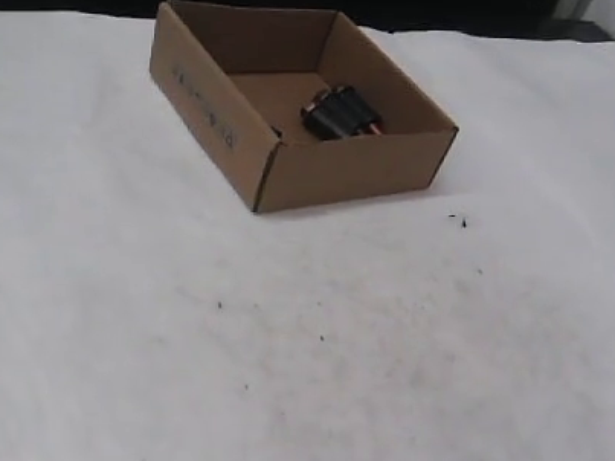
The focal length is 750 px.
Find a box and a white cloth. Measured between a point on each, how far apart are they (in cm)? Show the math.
Box: at (254, 136), depth ≈ 42.7 cm
White cloth: at (566, 374), depth ≈ 42.6 cm
Gap across the image ≈ 22.2 cm
Depth gap = 42.7 − 42.6 = 0.1 cm
Total distance = √(gap across the image² + depth gap²) = √(22.2² + 0.1²) = 22.2 cm
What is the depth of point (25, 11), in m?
0.535
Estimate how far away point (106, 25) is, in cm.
54.9
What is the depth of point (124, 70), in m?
0.513
